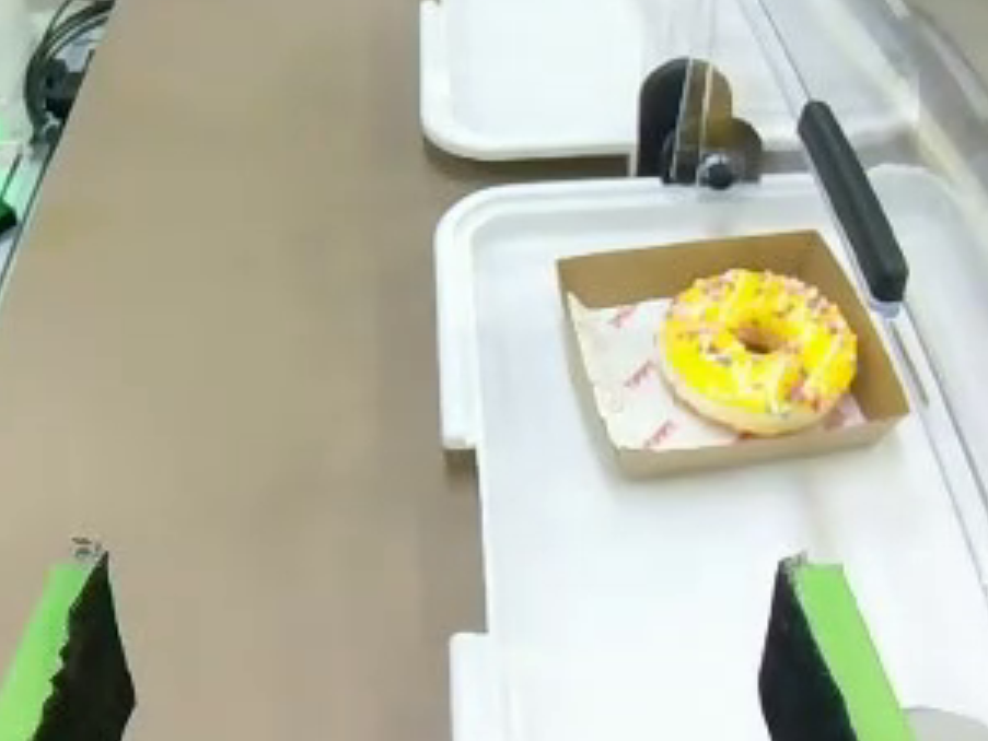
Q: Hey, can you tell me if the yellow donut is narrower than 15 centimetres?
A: Yes.
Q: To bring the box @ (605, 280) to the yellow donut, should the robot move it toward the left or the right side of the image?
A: Right.
